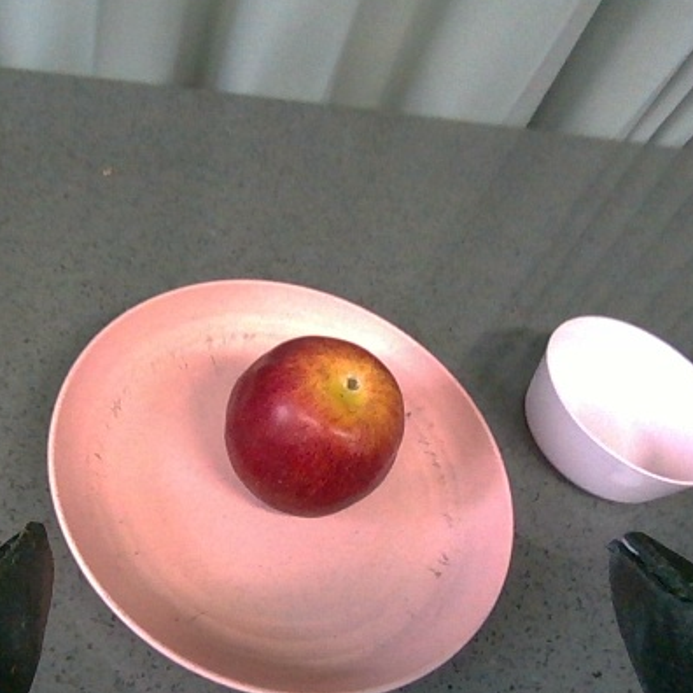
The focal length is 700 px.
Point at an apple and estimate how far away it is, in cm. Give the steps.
Position in the image: (317, 410)
Endpoints: (314, 336), (314, 515)
Span in pixels = 515 - 336 = 179 px
True span ≈ 7.9 cm
Distance = focal length * true span / span in pixels = 700 * 7.9 / 179 = 30.9 cm
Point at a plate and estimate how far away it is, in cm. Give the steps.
Position in the image: (343, 606)
Endpoints: (65, 383), (495, 598)
Span in pixels = sqrt((495 - 65)^2 + (598 - 383)^2) = 481 px
True span ≈ 21.6 cm
Distance = focal length * true span / span in pixels = 700 * 21.6 / 481 = 31.4 cm
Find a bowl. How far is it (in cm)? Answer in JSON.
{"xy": [623, 415], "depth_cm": 44.0}
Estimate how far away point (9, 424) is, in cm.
32.7
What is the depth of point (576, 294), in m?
0.518
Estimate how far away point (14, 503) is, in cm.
30.3
